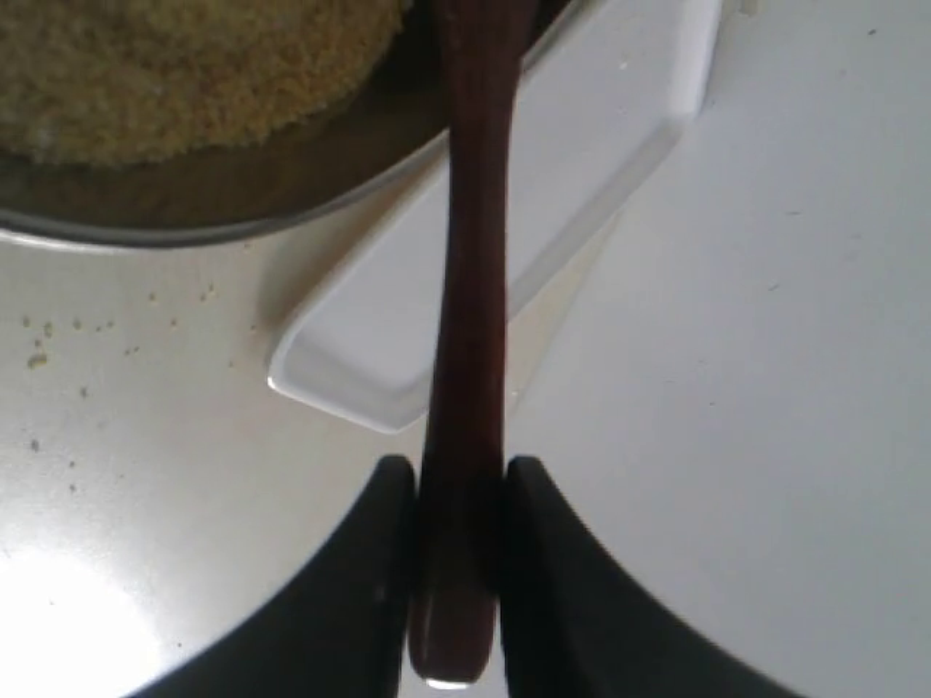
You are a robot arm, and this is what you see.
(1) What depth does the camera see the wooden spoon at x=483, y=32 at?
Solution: 10.4 centimeters
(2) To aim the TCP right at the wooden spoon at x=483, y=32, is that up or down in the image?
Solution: up
